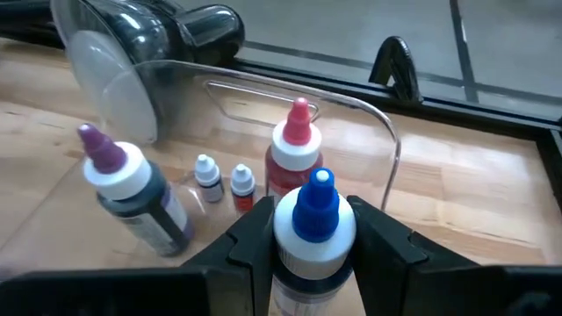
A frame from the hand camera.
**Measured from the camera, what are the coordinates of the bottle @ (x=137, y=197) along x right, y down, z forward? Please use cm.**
(-7.9, 2.0, 15.0)

